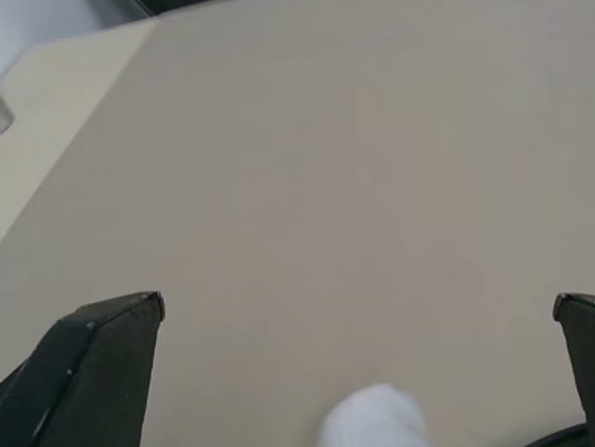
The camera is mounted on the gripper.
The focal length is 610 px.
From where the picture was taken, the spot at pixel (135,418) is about 8.7cm away.
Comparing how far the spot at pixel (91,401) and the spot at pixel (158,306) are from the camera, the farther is the spot at pixel (158,306).
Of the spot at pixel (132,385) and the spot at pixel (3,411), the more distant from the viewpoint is the spot at pixel (132,385).
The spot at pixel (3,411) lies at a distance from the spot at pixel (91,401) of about 1.0cm.
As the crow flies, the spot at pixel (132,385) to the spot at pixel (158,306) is 1.9cm.
